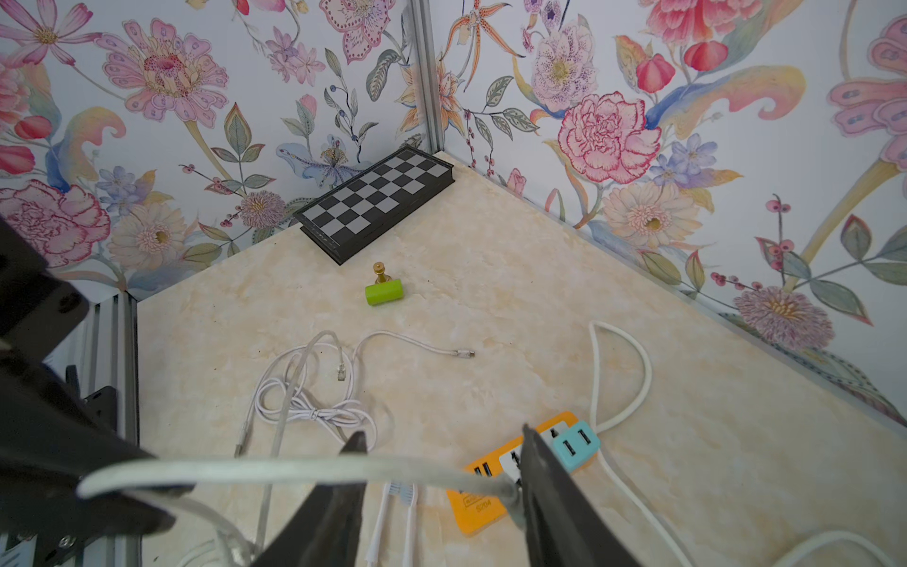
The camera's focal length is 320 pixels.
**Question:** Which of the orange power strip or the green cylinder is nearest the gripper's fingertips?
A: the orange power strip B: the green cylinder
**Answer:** A

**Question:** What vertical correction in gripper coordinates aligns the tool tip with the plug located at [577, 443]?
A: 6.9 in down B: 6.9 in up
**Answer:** A

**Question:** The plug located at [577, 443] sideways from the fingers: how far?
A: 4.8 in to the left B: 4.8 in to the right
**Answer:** B

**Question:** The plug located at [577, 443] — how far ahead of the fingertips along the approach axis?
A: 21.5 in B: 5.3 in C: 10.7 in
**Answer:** B

